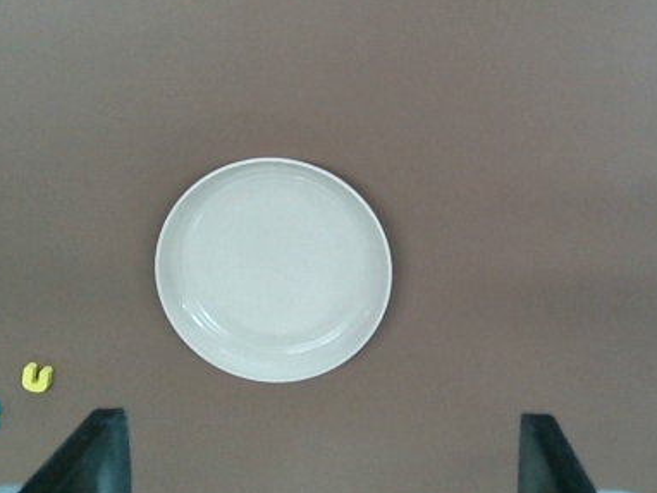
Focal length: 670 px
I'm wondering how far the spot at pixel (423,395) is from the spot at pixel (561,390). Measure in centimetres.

12.4cm

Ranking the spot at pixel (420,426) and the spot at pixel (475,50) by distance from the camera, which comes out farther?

The spot at pixel (420,426)

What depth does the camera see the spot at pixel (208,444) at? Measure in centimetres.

64.9cm

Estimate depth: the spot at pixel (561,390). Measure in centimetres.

60.1cm

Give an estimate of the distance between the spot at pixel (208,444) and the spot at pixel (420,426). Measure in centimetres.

19.8cm

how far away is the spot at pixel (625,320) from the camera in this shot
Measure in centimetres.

57.8cm

